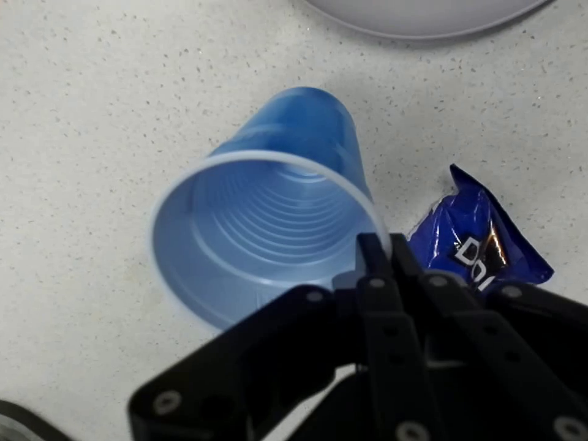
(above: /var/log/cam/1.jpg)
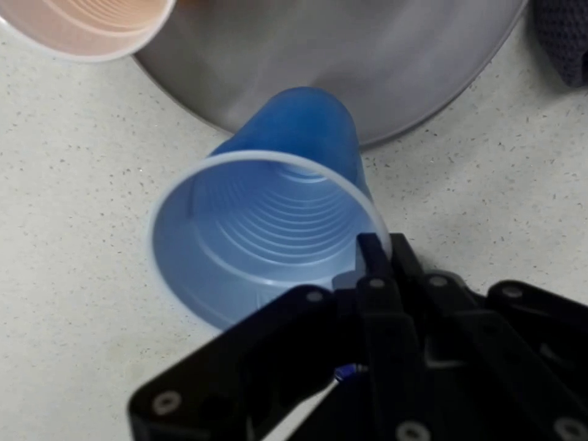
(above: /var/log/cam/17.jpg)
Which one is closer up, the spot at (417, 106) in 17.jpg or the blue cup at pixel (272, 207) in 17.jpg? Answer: The blue cup at pixel (272, 207) in 17.jpg
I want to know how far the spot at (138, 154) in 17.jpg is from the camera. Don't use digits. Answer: Thirty-four centimetres
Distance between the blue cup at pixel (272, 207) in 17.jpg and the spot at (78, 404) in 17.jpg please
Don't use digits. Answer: Forty-one centimetres
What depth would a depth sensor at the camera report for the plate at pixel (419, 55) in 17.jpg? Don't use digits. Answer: Twenty-eight centimetres
